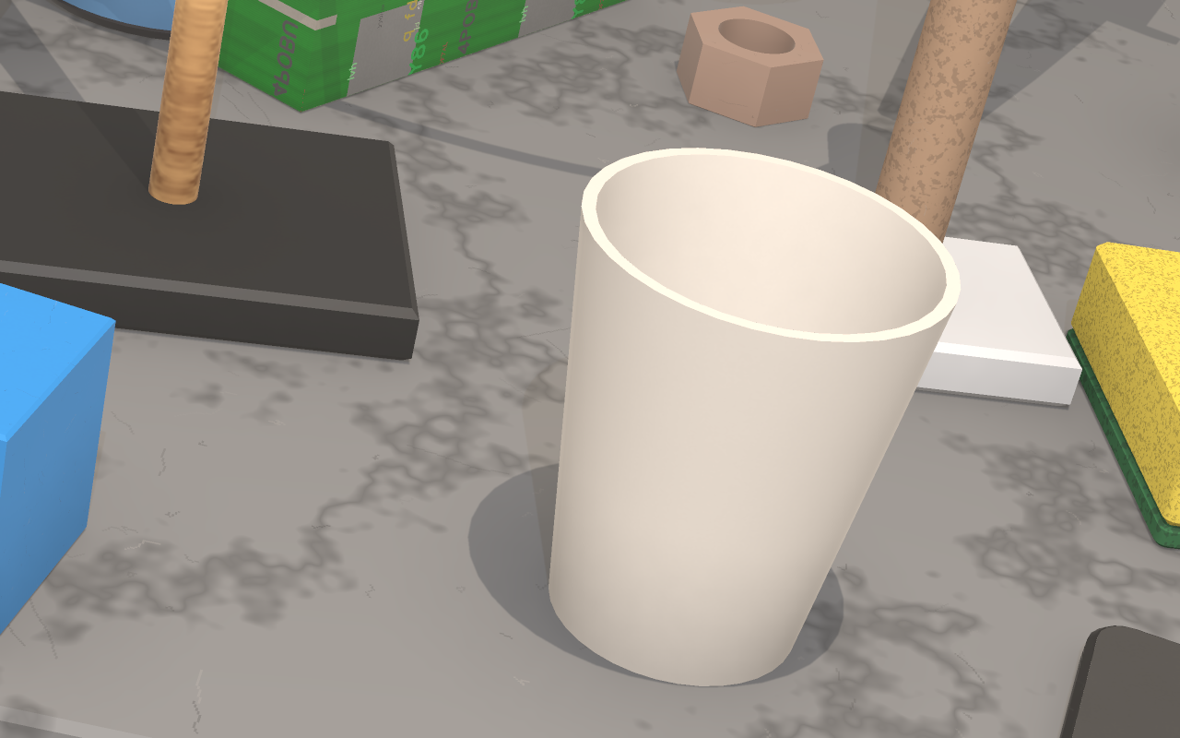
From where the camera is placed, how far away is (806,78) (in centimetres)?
86.4

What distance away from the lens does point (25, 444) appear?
1.801 ft

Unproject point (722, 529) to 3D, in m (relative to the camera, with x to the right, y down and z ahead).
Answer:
(0.027, 0.033, 0.579)

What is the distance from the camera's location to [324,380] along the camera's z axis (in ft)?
2.240

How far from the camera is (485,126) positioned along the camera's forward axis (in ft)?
2.697

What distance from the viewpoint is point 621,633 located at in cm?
60.2

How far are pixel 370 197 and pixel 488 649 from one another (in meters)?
0.173

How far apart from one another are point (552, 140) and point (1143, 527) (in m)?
0.218

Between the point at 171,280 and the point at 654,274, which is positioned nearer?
the point at 654,274

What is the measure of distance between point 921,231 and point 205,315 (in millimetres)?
183

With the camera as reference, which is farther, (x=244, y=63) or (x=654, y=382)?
(x=244, y=63)

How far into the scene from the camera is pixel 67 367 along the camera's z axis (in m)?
0.563

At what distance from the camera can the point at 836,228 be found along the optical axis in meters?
0.617

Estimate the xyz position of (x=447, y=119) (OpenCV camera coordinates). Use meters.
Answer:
(-0.041, -0.072, 0.821)

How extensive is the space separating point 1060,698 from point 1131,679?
0.016 m

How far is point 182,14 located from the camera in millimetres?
687

